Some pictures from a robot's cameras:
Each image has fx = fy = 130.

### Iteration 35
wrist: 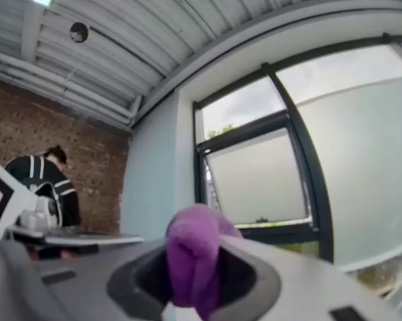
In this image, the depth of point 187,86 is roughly 4.6ft.
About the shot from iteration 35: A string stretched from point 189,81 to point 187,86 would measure 0.2ft.
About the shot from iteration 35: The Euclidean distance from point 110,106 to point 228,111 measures 4.8ft.

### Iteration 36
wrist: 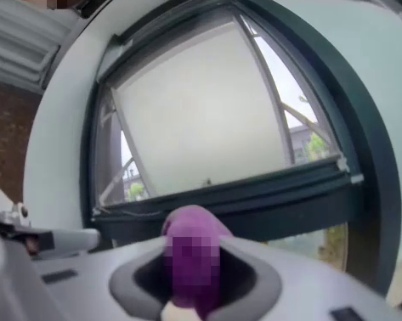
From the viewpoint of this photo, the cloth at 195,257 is 0.2ft away.
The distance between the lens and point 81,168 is 1.5ft.
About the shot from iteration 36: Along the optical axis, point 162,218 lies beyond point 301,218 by 0.3ft.
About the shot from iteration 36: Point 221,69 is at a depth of 1.7ft.
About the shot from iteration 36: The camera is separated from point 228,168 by 1.9ft.
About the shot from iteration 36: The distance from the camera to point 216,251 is 0.2ft.
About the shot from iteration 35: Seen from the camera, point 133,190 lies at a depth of 4.5ft.
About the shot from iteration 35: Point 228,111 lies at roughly 4.4ft from the camera.
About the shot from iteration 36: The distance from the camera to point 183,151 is 2.1ft.
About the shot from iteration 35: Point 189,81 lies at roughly 4.5ft from the camera.
